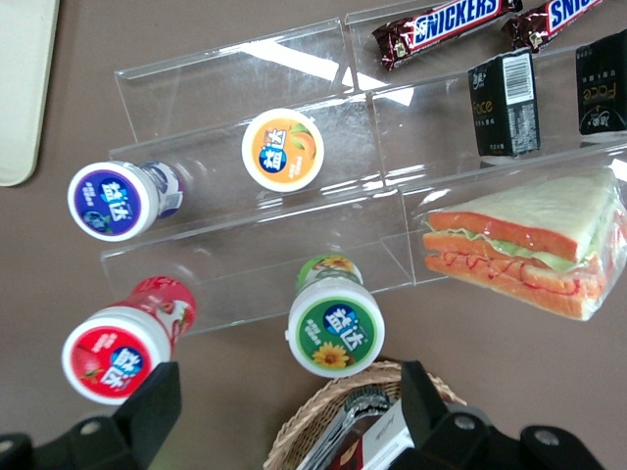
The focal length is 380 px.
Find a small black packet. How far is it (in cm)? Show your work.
Location: (502, 83)
Opposite edges: (499, 55), (510, 155)
Apparent span = sqrt((510 - 499)^2 + (155 - 55)^2) = 101 px
Real span ≈ 7.3 cm
Depth = focal length * real span / apparent span = 380 * 7.3 / 101 = 27.5 cm
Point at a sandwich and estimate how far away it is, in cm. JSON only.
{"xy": [543, 242], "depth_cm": 19.5}
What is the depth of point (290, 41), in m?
0.394
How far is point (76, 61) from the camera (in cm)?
39.5
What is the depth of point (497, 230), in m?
0.221
